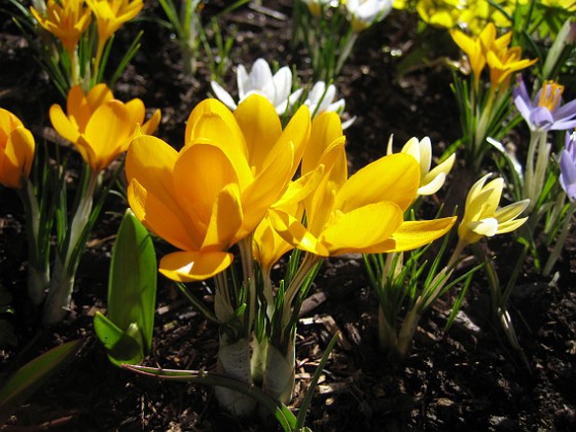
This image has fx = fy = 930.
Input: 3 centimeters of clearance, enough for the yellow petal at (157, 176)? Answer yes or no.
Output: Yes
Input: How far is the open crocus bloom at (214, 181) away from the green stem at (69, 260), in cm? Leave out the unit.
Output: 11.3
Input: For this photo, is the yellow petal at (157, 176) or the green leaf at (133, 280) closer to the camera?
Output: yellow petal
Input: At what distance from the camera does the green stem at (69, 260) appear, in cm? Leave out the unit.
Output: 34.2
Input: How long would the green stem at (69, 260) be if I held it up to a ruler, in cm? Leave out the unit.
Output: 5.9
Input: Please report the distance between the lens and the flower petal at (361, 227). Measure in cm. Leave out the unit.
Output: 24.7
